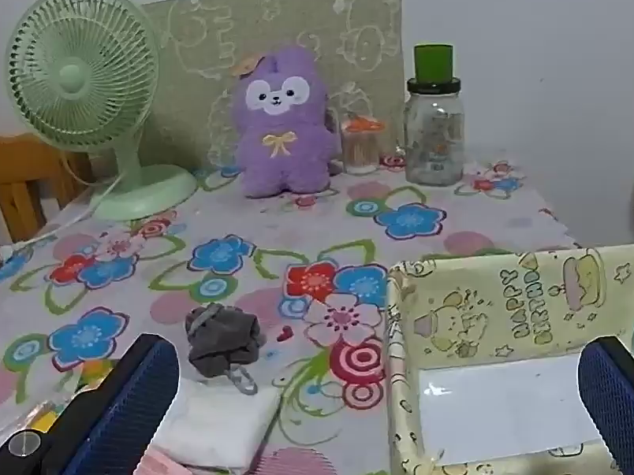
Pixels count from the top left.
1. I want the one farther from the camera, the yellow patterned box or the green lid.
The green lid
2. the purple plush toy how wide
12.7 centimeters
